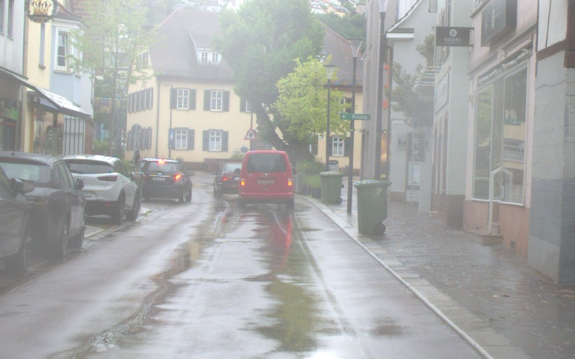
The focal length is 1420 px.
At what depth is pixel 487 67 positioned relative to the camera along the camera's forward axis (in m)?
28.9

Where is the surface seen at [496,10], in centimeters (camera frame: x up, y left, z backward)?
(331, -414, -2798)

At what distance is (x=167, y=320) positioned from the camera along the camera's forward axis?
43.9ft

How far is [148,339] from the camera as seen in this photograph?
11759 mm

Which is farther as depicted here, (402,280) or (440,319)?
(402,280)

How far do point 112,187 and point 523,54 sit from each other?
37.0 ft

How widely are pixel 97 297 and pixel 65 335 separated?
313 cm

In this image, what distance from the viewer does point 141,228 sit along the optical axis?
29731 mm

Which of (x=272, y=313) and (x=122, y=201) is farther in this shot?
(x=122, y=201)

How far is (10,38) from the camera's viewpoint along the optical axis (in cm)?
4056

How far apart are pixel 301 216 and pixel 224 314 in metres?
29.4

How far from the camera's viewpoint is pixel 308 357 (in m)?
10.9

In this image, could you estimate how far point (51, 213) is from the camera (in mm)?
20666

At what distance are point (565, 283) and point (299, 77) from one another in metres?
46.7

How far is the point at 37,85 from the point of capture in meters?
46.0

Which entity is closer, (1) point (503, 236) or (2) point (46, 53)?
(1) point (503, 236)

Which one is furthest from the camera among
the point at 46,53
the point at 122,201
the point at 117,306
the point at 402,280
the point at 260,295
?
the point at 46,53

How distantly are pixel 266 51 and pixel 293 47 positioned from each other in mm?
6105

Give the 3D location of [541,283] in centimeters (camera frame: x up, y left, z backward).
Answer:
(-128, -315, -1755)

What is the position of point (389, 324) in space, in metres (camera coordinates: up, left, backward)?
(-1.35, -0.95, -13.27)

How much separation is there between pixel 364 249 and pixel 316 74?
4011cm

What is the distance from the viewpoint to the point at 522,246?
2271cm

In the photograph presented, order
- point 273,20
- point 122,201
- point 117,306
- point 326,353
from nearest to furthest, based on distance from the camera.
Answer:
point 326,353 → point 117,306 → point 122,201 → point 273,20
